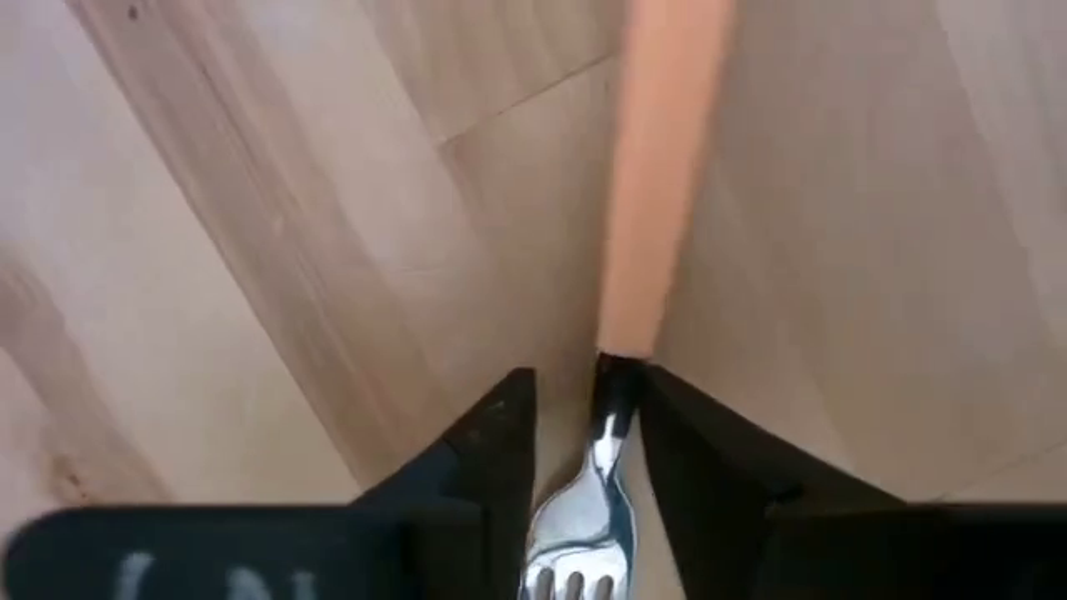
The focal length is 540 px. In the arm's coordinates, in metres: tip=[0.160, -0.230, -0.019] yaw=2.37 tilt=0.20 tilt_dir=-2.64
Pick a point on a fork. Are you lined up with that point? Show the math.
Fork: pixel (584, 539)
Spot straight below the gripper: (587, 399)
Offset right in the picture ≈ 0.000 m
Offset up in the picture ≈ -0.031 m
Picture right, in the arm's axes = (cos(yaw), sin(yaw)) = (cos(2.37), sin(2.37)) = (-0.717, 0.697)
Picture up, in the arm's axes = (-sin(yaw), cos(yaw)) = (-0.697, -0.717)
Move = offset right · picture right + offset up · picture up = 0.000 · (-0.717, 0.697) + (-0.031) · (-0.697, -0.717) = (0.022, 0.022) m
Goal = tip + move = (0.160, -0.230) + (0.022, 0.022) = (0.182, -0.208) m
Length of the move = √(0.022² + 0.022²) = 0.031 m
Lined up (within 0.02 m)? 0.031 ≥ 0.02, so no
